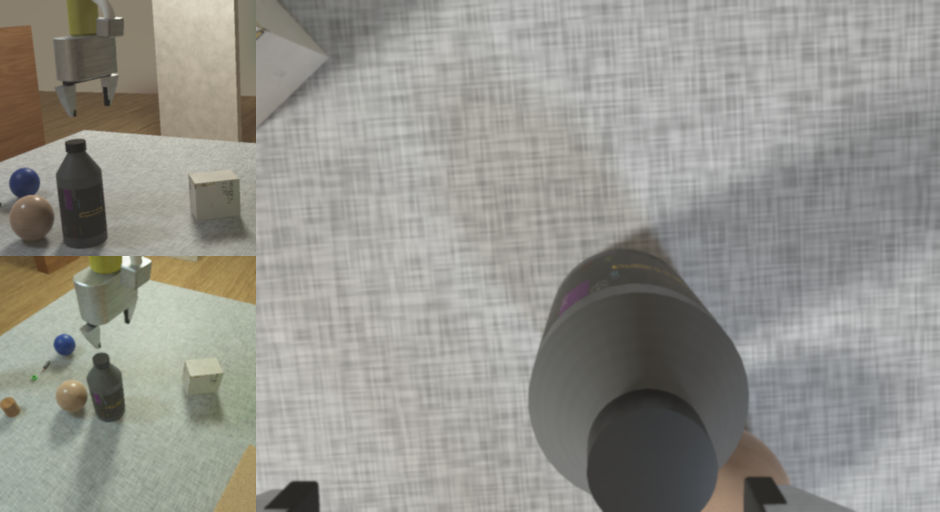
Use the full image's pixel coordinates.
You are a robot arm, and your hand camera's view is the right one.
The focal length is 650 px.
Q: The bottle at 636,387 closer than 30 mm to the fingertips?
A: no
